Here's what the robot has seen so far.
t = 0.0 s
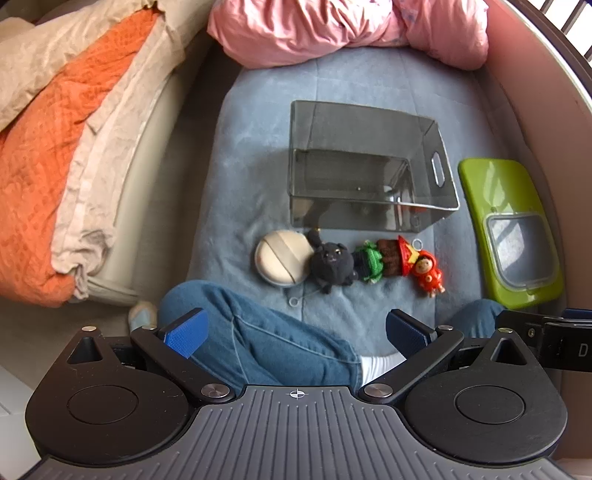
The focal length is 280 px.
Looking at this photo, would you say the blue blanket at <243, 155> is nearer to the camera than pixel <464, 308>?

nope

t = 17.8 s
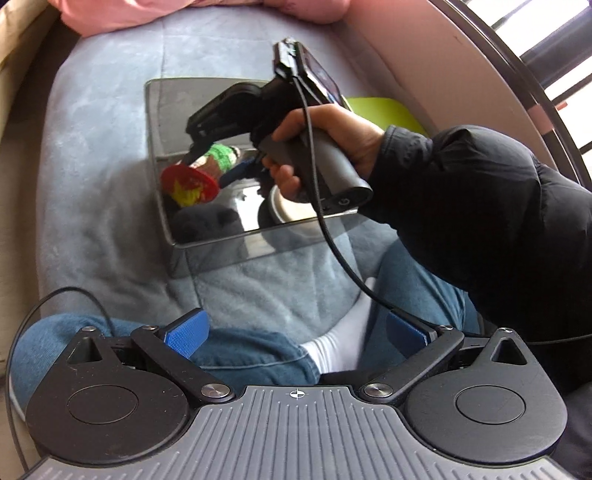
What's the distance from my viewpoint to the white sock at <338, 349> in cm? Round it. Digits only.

35

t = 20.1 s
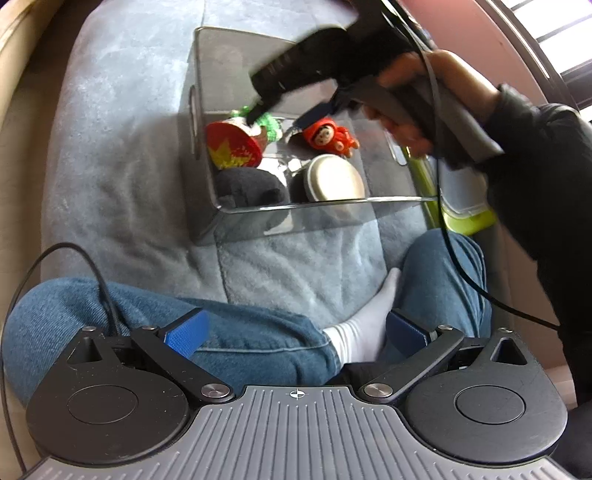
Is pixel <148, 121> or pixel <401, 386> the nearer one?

pixel <401, 386>

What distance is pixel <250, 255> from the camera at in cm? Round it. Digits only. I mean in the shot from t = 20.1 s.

32

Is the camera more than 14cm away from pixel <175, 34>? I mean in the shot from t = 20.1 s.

yep

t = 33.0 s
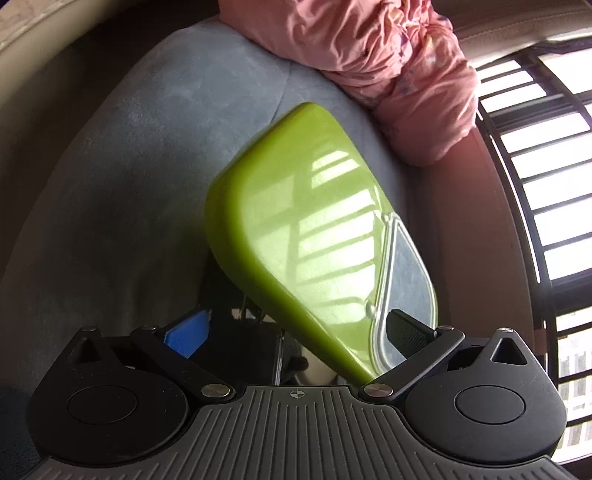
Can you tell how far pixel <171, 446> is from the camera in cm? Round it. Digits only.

4

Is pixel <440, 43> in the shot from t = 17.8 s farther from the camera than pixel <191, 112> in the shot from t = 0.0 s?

nope

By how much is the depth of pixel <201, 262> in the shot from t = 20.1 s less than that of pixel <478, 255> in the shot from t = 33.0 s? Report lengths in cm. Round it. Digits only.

38

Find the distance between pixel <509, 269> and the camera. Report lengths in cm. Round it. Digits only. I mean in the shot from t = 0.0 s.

46

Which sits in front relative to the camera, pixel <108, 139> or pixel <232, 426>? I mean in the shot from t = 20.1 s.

pixel <232, 426>

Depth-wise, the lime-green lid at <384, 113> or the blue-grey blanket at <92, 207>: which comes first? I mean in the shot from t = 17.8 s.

blue-grey blanket

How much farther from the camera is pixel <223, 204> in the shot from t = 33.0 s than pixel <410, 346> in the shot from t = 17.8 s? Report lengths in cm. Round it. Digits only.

4

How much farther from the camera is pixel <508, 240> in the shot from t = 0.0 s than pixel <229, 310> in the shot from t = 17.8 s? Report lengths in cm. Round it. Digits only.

15

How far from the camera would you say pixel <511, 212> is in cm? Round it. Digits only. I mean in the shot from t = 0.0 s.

51

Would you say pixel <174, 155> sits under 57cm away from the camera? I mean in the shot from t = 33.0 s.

yep

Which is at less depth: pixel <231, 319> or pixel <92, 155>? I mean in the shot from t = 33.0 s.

pixel <92, 155>

